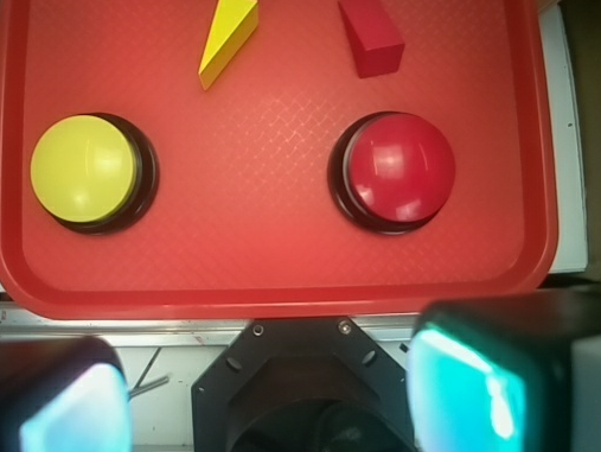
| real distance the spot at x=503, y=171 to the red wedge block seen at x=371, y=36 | 14 centimetres |
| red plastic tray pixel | x=268, y=275 |
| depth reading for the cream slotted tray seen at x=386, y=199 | Not visible |
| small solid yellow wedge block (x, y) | x=227, y=36 |
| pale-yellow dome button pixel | x=84, y=169 |
